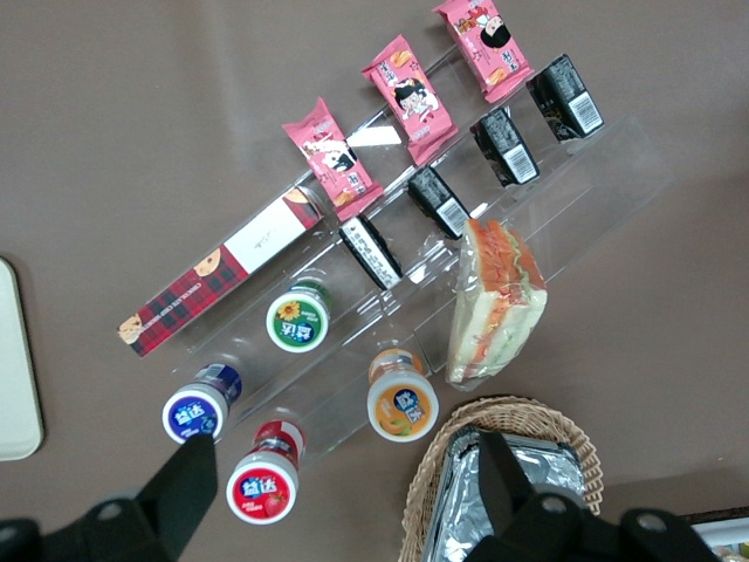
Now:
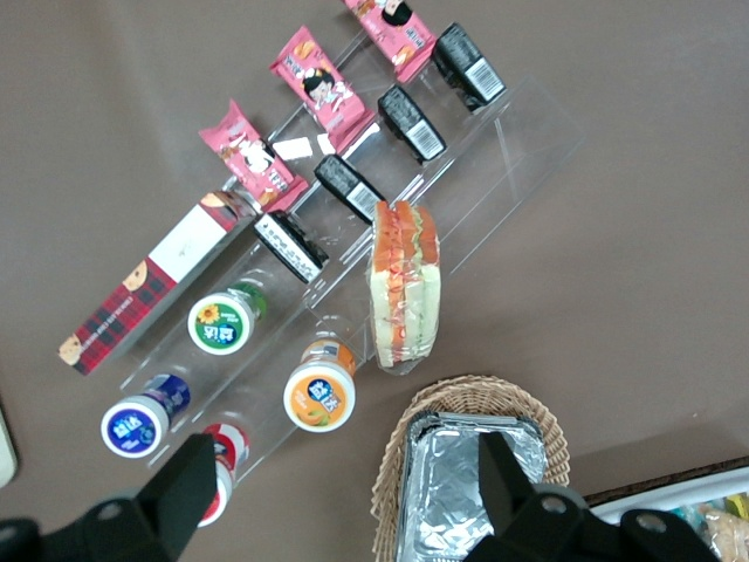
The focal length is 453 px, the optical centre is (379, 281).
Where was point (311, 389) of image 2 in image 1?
[398, 398]
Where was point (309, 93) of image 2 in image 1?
[400, 101]
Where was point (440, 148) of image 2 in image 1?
[534, 173]
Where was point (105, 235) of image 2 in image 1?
[166, 216]
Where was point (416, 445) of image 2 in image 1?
[458, 460]
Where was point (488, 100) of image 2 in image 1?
[586, 133]
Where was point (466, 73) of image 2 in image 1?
[569, 104]
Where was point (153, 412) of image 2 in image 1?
[217, 402]
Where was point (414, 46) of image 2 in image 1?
[509, 69]
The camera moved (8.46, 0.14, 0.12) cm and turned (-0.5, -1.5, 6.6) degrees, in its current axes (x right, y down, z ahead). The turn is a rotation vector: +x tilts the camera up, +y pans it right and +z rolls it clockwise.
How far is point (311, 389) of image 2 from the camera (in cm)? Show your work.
Same point in image 1: (398, 398)
Lens distortion: small
Corrected for the turn = (398, 398) rotated by (0.5, 1.5, -6.6) degrees = (423, 390)
Disparity in x = 423 − 311 = 112 px
Pixels from centre = 423 − 379 = 44 px
Depth = (focal length × move right − pixels from centre × move ahead) / disparity = (453 × 8.46 − 44 × 0.12) / 112 = (3832.38 − 5.28) / 112 = 3827.1 / 112 = 34.2 cm
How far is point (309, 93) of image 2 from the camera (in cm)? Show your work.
Same point in image 1: (400, 101)
Lens distortion: small
Corrected for the turn = (400, 101) rotated by (0.5, 1.5, -6.6) degrees = (391, 94)
Disparity in x = 391 − 309 = 82 px
Pixels from centre = 391 − 379 = 12 px
Depth = (focal length × move right − pixels from centre × move ahead) / disparity = (453 × 8.46 − 12 × 0.12) / 82 = (3832.38 − 1.44) / 82 = 3830.94 / 82 = 46.7 cm
